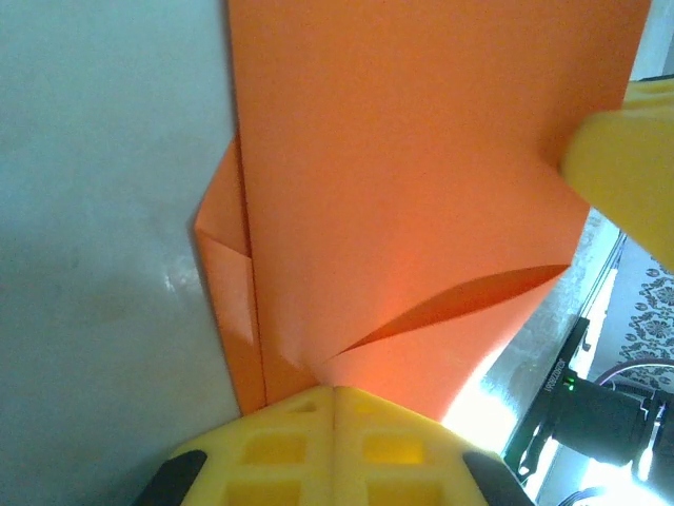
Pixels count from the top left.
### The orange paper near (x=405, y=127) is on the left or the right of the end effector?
In the photo, the orange paper near (x=405, y=127) is found to the right of the gripper.

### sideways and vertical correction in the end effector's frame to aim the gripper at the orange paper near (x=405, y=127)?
Aligning the claw with the orange paper near (x=405, y=127) in the end effector's frame takes 1.3 cm right and 6.0 cm up.

